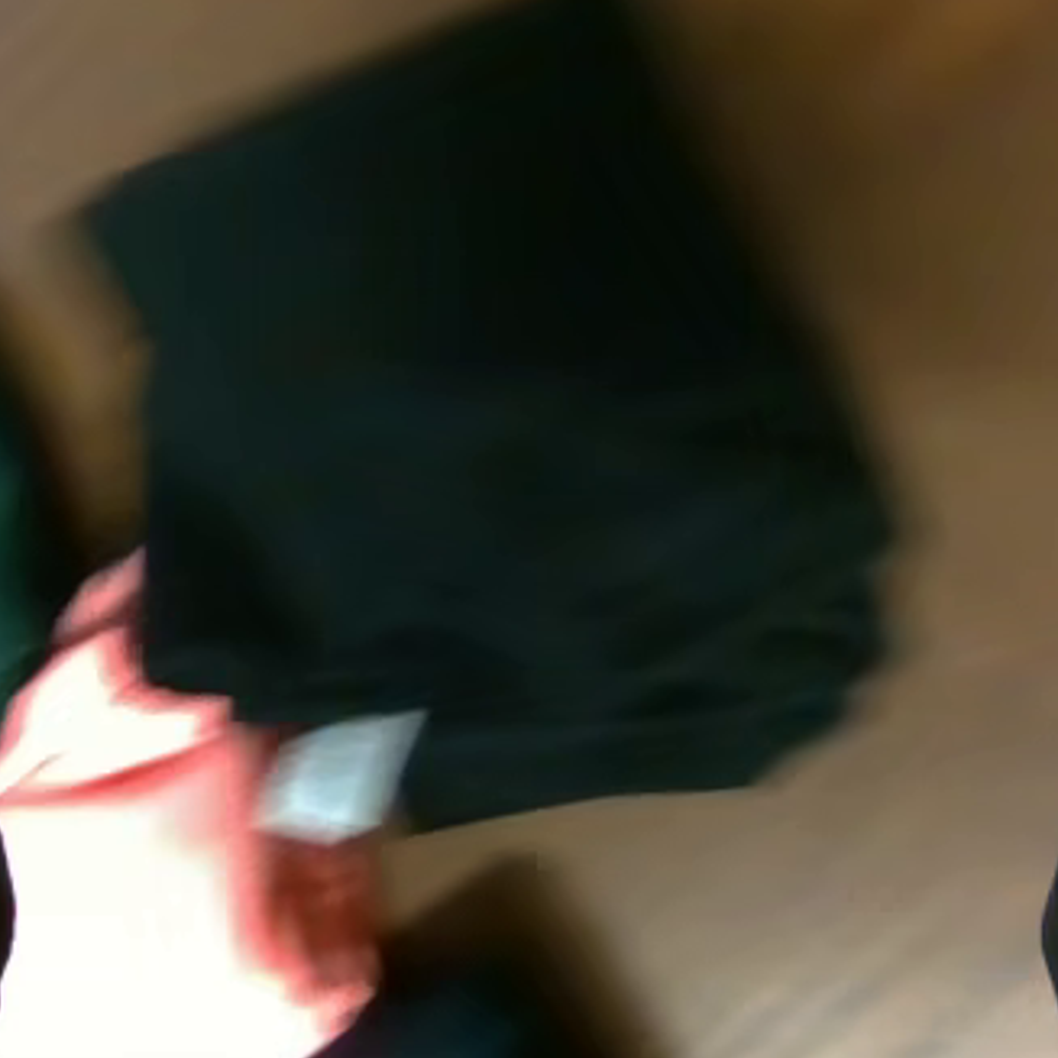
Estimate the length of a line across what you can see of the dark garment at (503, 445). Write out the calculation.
Actual size ≈ 15.5 cm
Edge pixels: (147, 597), (799, 320)
Size in pixels = sqrt((799 - 147)^2 + (597 - 320)^2) = 708 px
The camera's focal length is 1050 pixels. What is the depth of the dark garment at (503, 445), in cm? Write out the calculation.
Distance = focal length * actual size / size in pixels = 1050 * 15.5 / 708 = 23.0 cm
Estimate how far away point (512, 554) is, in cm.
21.9
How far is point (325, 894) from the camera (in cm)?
26.0
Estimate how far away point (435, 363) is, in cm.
21.9
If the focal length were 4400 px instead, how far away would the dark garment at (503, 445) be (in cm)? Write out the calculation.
Distance = focal length * actual size / size in pixels = 4400 * 15.5 / 708 = 96.3 cm
